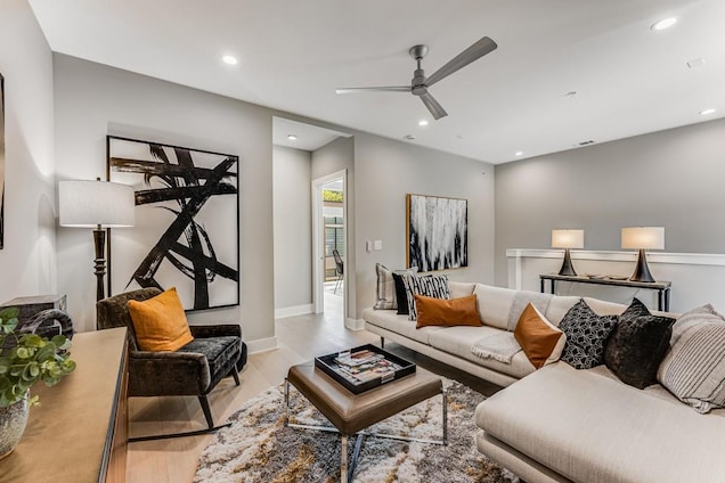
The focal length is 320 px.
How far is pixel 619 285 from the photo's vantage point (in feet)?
14.0

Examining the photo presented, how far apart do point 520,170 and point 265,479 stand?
20.3ft

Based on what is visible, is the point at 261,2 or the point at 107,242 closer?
the point at 261,2

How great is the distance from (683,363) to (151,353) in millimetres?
3074

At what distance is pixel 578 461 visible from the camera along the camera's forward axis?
1283 millimetres

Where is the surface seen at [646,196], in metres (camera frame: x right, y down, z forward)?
(4.12, -0.65, 4.60)

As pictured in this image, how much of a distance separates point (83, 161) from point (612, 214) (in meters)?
6.63

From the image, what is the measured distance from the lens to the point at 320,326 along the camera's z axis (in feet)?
14.7

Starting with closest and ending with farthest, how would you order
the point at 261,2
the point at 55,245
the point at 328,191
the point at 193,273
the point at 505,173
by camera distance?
the point at 261,2 → the point at 55,245 → the point at 193,273 → the point at 505,173 → the point at 328,191

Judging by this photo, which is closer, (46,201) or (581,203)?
(46,201)

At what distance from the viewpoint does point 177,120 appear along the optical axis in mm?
3028

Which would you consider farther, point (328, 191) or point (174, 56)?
point (328, 191)

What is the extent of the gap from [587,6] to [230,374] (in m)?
3.79

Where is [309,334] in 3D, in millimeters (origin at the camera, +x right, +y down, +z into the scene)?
(-691, 1214, 4128)

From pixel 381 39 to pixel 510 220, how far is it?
4861mm

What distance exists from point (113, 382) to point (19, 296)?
1.43m

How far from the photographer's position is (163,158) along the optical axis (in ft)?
9.54

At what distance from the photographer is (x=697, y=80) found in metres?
2.98

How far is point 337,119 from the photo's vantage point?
12.9ft

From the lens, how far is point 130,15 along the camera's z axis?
209 cm

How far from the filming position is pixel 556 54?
255cm

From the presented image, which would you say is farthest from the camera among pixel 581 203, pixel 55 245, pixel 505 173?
pixel 505 173

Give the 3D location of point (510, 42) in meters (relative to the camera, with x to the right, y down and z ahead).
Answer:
(1.12, -1.50, 2.40)
